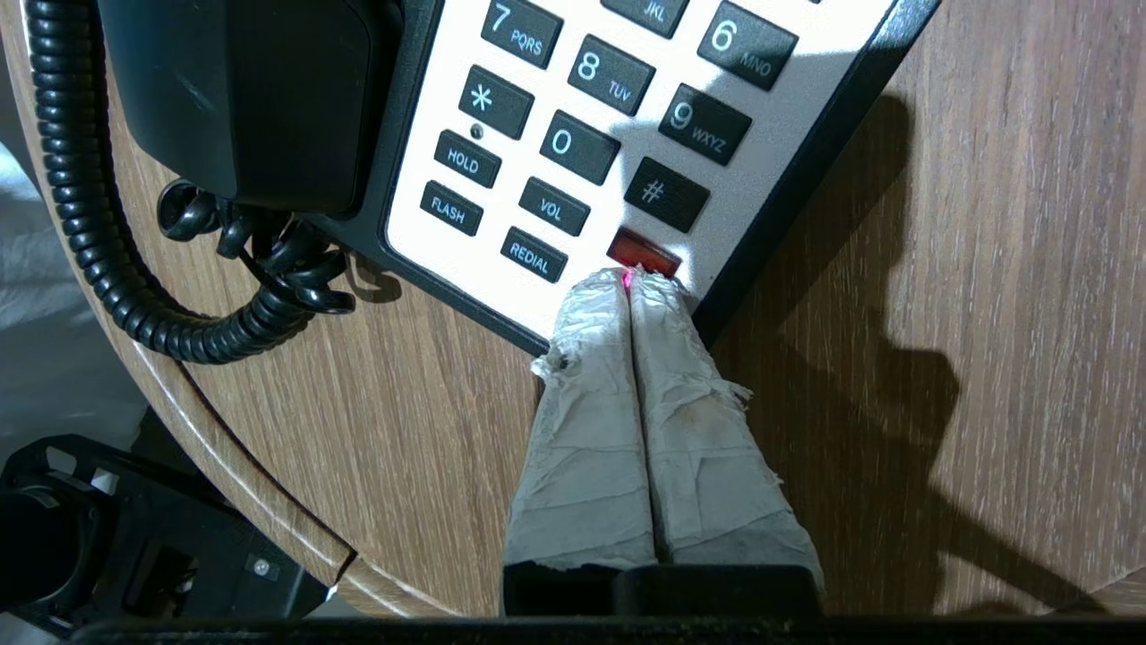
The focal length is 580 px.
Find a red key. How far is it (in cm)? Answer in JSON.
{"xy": [644, 251], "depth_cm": 11.9}
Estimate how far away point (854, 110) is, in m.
0.097
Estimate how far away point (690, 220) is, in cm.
11.3
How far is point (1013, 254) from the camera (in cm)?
13.1
